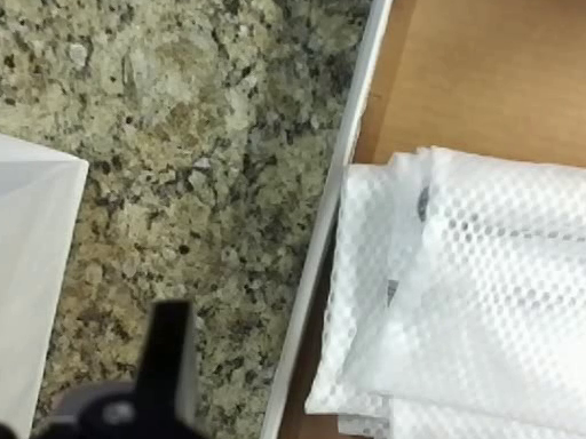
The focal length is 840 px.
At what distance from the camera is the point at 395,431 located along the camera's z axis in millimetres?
397

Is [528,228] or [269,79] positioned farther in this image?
[269,79]

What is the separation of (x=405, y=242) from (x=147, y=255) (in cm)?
15.4

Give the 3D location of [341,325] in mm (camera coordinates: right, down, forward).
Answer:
(22, 49, 383)

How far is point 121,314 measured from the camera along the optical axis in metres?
0.457

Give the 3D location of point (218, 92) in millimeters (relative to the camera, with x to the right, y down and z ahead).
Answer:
(-39, -65, 432)

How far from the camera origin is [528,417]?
15.41 inches

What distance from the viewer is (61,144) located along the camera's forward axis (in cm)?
44.0

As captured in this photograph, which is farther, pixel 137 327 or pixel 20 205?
pixel 137 327

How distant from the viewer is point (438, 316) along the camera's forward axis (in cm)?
37.4

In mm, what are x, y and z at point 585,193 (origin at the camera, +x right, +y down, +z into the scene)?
(128, -11, 371)

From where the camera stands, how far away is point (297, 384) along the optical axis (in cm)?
44.2

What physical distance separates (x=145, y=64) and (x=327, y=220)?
0.125 m

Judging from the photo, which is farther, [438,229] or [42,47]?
[42,47]

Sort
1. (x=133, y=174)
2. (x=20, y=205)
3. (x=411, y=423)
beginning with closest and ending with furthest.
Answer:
(x=20, y=205), (x=411, y=423), (x=133, y=174)

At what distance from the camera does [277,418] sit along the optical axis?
0.442m

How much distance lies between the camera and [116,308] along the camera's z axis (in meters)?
0.457

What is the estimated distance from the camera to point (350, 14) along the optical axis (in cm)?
42.3

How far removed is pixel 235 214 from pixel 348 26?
112mm

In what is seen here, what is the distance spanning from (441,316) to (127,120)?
189 millimetres

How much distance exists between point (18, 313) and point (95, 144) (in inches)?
3.91

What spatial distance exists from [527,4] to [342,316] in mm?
178

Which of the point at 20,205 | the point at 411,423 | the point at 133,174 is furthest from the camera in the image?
the point at 133,174
